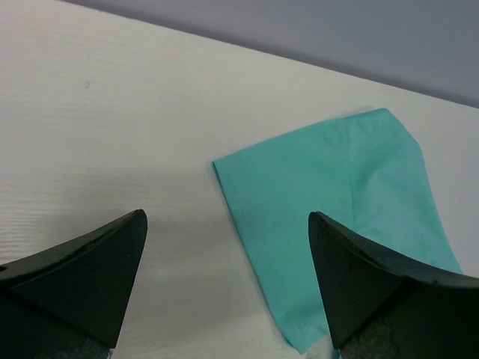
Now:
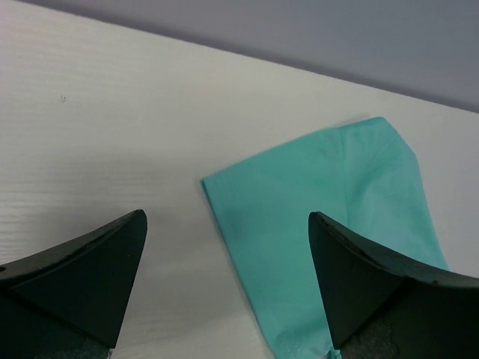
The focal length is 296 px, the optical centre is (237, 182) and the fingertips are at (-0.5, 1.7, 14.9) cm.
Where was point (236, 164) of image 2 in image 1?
[246, 149]
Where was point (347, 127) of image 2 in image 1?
[351, 118]
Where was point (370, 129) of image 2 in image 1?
[374, 119]
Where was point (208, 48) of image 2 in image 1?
[218, 42]
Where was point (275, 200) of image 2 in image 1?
[282, 185]
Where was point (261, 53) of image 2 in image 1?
[269, 48]
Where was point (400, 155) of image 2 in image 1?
[404, 145]
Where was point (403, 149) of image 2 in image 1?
[406, 140]
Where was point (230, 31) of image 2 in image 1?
[239, 26]
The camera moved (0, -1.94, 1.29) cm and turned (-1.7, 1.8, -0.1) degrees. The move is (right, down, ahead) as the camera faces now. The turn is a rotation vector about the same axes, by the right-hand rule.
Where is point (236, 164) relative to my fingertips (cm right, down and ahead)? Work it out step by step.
Match in image 1: (246, 149)
Lens distortion: small
Corrected for the turn = (246, 149) rotated by (1.7, -1.8, 0.1) degrees = (237, 140)
Disparity in y = 140 - 164 = -24 px
Pixels from centre = 140 - 182 = -42 px
Depth = (focal length * move down - pixels from centre * move ahead) / disparity = (296 * (-1.94) - (-42) * 1.29) / (-24) = (-574.24 - (-54.18)) / (-24) = -520.06 / (-24) = 21.7 cm
Right of the camera = (x - centre x) * depth / focal length = (236 - 237) * 21.7 / 296 = -0.1 cm
Down from the camera = (y - centre y) * depth / focal length = (164 - 182) * 21.7 / 296 = -1.3 cm
Offset = (right, down, depth) - fingertips = (-0.1, -1.3, 21.7) - (-0.5, 1.7, 14.9) = (0.4, -3.0, 6.8) cm
Would closing now pinch that exact spot? no
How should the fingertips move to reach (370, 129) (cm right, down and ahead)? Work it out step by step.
Match in image 1: (374, 119)
Lens distortion: small
Corrected for the turn = (374, 119) rotated by (1.7, -1.8, 0.1) degrees = (364, 111)
Disparity in y = 111 - 129 = -18 px
Pixels from centre = 111 - 182 = -71 px
Depth = (focal length * move down - pixels from centre * move ahead) / disparity = (296 * (-1.94) - (-71) * 1.29) / (-18) = (-574.24 - (-91.59)) / (-18) = -482.65 / (-18) = 26.8 cm
Right of the camera: about 12.2 cm
Down from the camera: about -4.9 cm
Offset = (right, down, depth) - fingertips = (12.2, -4.9, 26.8) - (-0.5, 1.7, 14.9) = (12.7, -6.6, 11.9) cm
Would closing now pinch that exact spot? no
